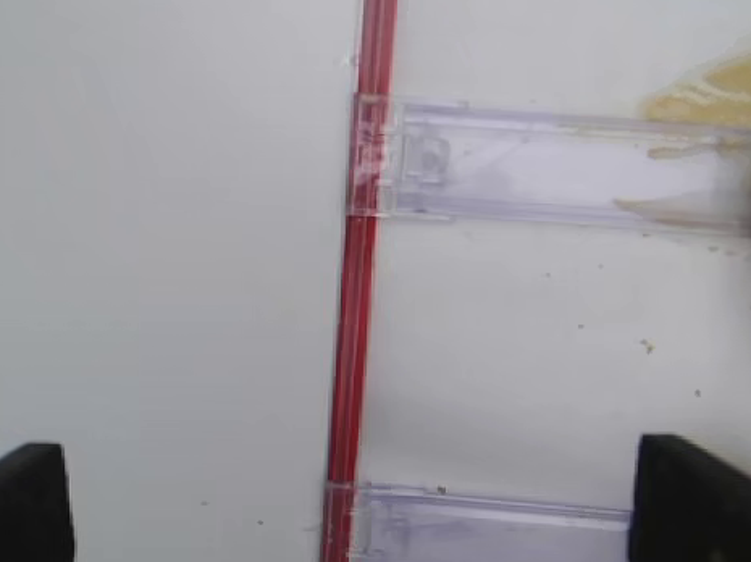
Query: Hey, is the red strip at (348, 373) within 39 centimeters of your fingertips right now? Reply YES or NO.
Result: YES
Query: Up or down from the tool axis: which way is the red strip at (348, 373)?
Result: down
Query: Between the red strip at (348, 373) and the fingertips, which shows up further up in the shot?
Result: the red strip at (348, 373)
